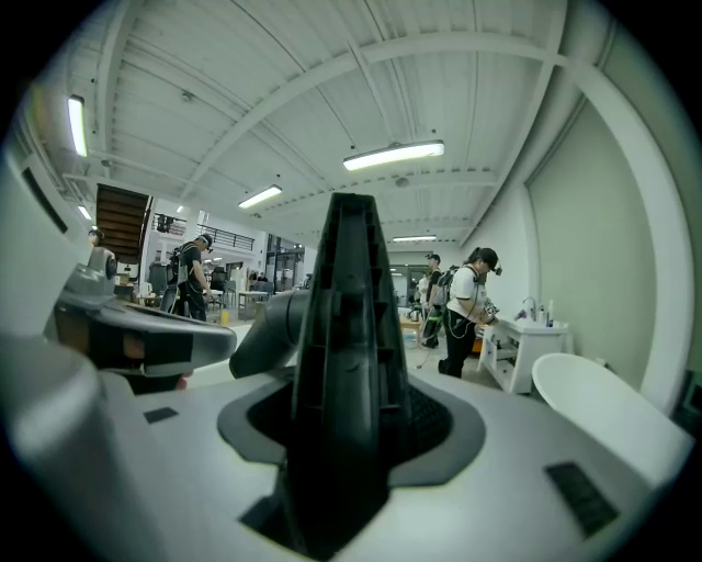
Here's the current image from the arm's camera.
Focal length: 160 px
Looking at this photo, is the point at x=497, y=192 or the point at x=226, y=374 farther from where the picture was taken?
The point at x=497, y=192
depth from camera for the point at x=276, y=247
About 4.93 m
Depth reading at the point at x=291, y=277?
About 4.97 m
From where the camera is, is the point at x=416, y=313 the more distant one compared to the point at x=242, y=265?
No
